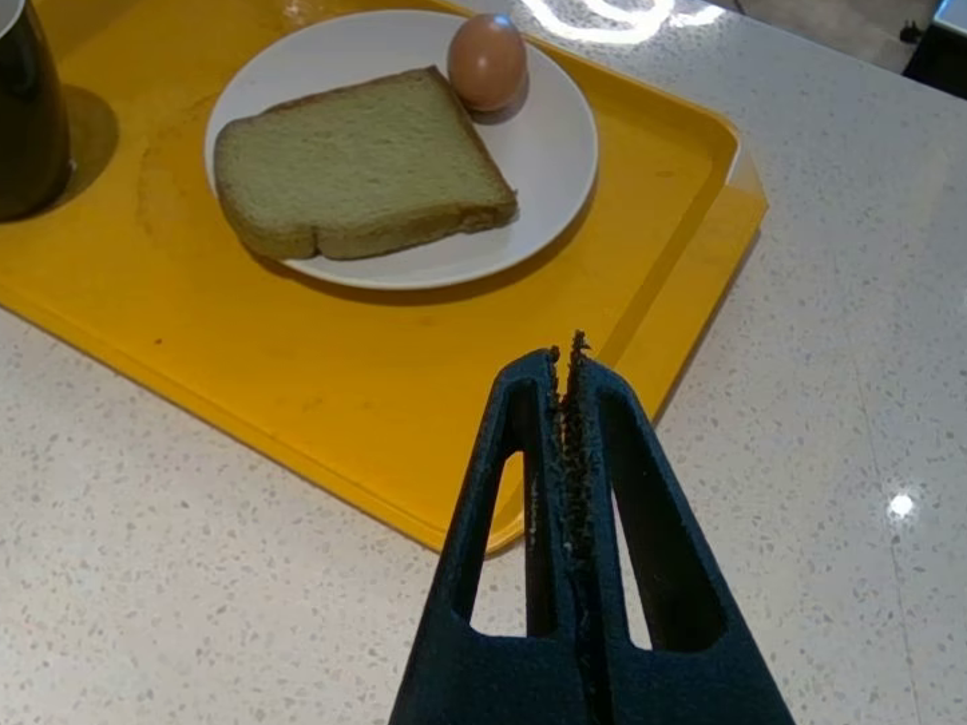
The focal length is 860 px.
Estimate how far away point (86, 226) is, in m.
0.435
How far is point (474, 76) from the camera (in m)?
0.450
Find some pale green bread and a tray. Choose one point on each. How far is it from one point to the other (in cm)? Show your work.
Pale green bread: at (356, 171), depth ~ 42.8 cm
Tray: at (339, 372), depth ~ 40.0 cm
Gap across the image ~ 10.2 cm
Depth gap = 42.8 - 40.0 = 2.8 cm
Straight-line distance = sqrt(gap across the image**2 + depth gap**2) = sqrt(10.2**2 + 2.8**2) = 10.6 cm
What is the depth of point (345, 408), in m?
0.392
